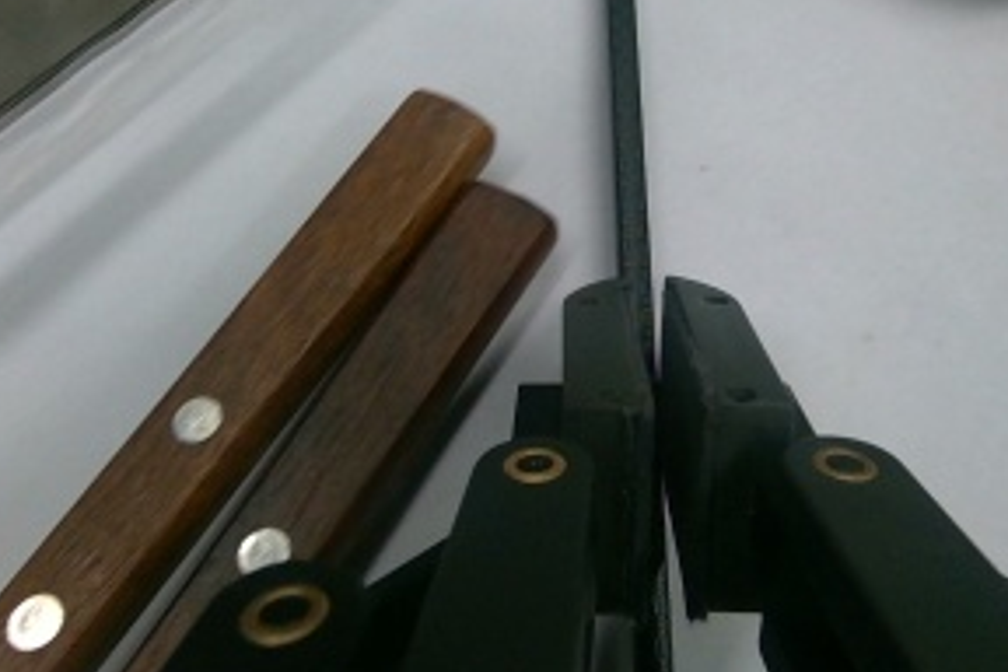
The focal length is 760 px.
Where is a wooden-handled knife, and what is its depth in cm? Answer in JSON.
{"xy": [47, 635], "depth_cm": 8.8}
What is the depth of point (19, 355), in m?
0.111
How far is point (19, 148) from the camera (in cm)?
12.6
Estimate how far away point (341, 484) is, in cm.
9.8
